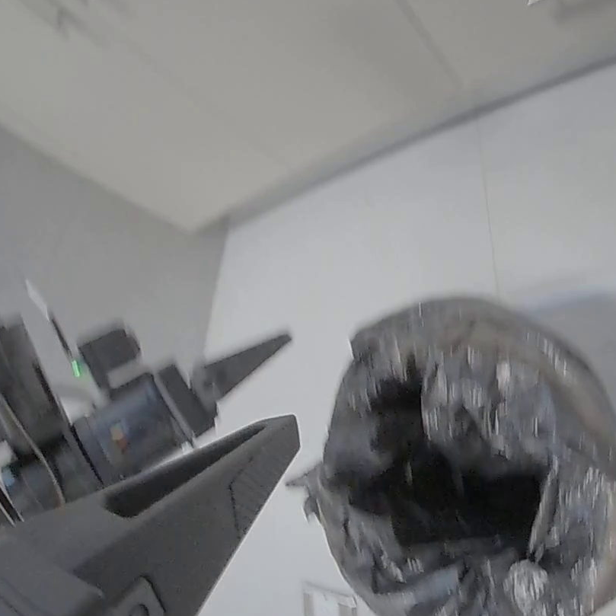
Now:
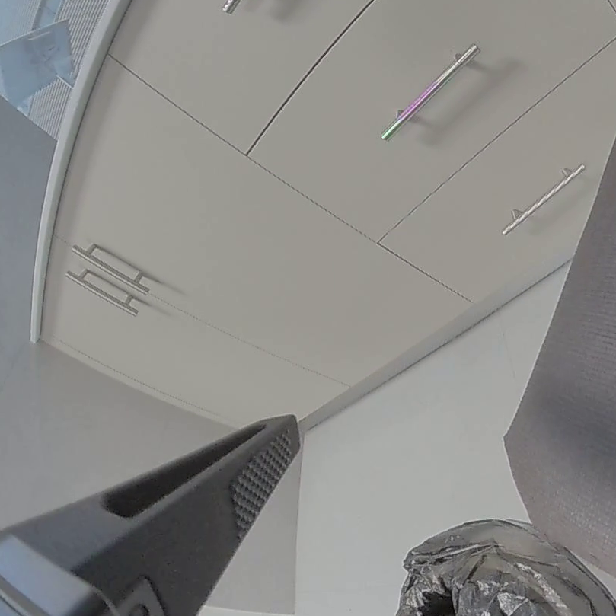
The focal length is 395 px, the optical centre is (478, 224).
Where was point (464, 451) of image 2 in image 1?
[414, 250]
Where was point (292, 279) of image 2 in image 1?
[265, 5]
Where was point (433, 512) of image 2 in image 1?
[368, 313]
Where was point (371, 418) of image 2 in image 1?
[308, 213]
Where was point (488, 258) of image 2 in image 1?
[498, 32]
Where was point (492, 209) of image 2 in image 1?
out of view
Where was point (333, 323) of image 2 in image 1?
[297, 77]
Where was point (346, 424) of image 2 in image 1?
[279, 219]
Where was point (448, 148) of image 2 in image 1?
out of view
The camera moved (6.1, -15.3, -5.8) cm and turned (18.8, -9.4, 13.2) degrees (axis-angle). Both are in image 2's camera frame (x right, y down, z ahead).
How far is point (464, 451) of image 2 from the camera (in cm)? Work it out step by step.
In image 1: (414, 250)
Lens distortion: too large to triangulate
Depth ≈ 66.9 cm
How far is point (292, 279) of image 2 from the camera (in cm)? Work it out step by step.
In image 1: (265, 5)
Lens distortion: too large to triangulate
Depth ≈ 60.2 cm
